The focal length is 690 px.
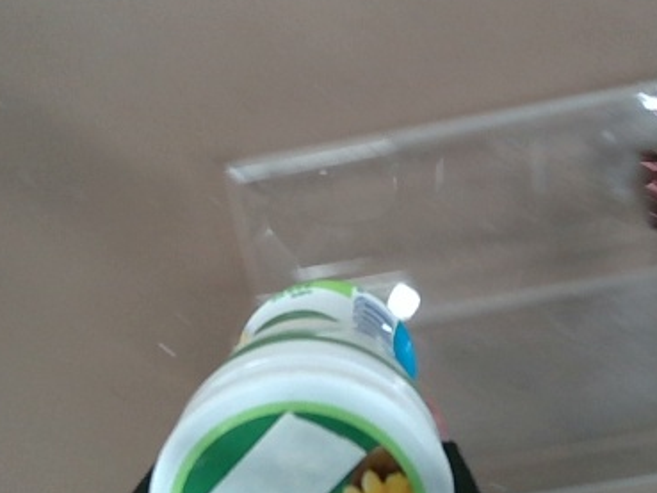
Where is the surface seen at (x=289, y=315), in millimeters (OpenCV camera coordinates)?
(-10, 17, 173)

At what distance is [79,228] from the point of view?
41.1 centimetres

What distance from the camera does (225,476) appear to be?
0.378 ft

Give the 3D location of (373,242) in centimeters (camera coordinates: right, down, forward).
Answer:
(2.6, -0.2, 39.8)

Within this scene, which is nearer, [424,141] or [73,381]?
[424,141]

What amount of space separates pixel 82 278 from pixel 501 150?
10.12 inches

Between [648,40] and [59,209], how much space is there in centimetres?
34.9

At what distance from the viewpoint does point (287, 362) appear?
11.9 centimetres

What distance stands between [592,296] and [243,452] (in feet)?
1.063

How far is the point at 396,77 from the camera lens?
1.245 feet

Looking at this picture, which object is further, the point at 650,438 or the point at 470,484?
the point at 650,438

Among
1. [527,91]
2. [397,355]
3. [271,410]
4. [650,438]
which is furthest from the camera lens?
[650,438]

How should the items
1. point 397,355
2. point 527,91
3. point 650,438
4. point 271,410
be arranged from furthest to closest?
1. point 650,438
2. point 527,91
3. point 397,355
4. point 271,410

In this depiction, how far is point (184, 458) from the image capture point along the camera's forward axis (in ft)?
0.382

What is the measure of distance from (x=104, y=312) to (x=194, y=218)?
0.268 ft

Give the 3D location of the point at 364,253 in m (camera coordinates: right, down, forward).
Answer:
(0.021, 0.004, 0.399)

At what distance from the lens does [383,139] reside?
1.268ft

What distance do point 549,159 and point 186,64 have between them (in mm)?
211

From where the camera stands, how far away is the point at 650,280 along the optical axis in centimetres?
38.7

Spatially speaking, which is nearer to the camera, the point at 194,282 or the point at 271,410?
the point at 271,410

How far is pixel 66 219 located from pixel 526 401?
29.3cm

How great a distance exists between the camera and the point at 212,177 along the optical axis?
0.399 metres

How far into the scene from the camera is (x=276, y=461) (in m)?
0.114
